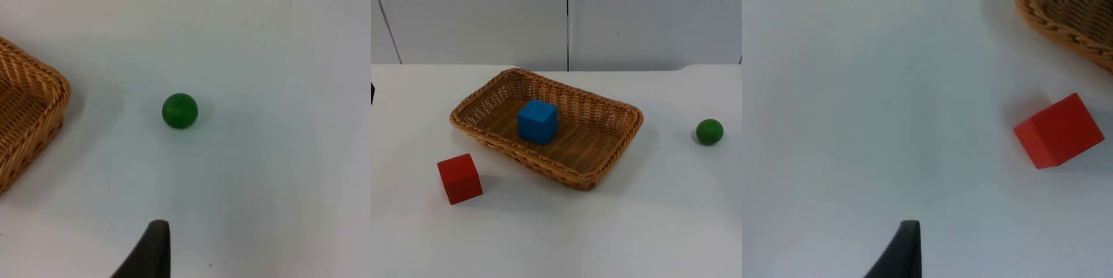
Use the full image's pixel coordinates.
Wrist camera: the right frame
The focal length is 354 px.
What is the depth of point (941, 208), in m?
0.338
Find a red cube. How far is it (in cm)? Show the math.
Pixel: (1058, 131)
Endpoints: (1026, 152), (1090, 114)
Apparent size = sqrt((1090 - 1026)^2 + (152 - 114)^2) = 74 px
True size: about 6.5 cm
Distance = focal length * true size / apparent size = 354 * 6.5 / 74 = 31.1 cm
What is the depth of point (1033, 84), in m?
0.362
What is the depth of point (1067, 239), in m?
0.340
